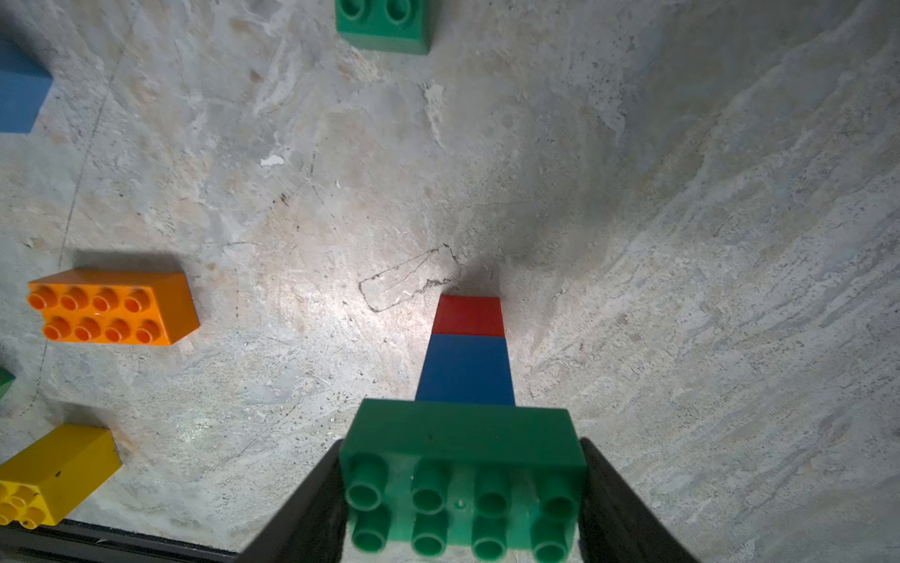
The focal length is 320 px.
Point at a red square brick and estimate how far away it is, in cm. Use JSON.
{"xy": [469, 315], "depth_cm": 15.3}
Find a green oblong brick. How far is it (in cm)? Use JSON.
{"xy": [463, 477], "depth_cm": 7.8}
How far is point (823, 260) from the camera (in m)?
0.156
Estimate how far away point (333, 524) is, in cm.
7.9
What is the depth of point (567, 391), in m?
0.187
